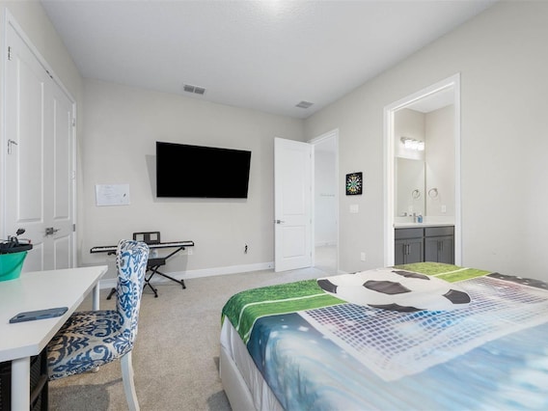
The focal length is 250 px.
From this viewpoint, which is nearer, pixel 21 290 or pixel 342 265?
pixel 21 290

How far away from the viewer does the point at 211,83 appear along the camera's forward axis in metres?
3.56

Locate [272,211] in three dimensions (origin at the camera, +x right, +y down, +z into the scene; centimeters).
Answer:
(-2, 12, 466)

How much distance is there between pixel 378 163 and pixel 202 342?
2.87 metres

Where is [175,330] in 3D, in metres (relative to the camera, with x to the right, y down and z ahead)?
(-0.92, 1.17, 2.36)

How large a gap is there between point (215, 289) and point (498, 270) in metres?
3.12

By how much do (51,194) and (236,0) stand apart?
2433 mm

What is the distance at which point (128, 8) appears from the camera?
2.27 m

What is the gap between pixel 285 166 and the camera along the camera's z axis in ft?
14.6

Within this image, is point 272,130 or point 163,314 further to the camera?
point 272,130

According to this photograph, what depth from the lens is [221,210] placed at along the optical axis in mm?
4243

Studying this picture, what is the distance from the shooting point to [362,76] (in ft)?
10.9

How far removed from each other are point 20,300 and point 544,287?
2606 millimetres

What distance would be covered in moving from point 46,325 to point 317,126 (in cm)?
444

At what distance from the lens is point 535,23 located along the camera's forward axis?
6.07 ft

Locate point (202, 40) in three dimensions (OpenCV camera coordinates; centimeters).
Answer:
(-75, -175, 266)

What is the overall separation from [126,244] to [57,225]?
164 cm

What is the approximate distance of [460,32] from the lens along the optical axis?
234 centimetres

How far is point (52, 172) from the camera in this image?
244 cm

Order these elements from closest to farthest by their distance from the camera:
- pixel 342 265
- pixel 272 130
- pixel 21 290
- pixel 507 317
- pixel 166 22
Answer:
pixel 507 317 < pixel 21 290 < pixel 166 22 < pixel 342 265 < pixel 272 130

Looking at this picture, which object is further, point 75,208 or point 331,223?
point 331,223

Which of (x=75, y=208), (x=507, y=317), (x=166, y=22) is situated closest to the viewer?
(x=507, y=317)

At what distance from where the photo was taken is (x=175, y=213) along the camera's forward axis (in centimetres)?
394
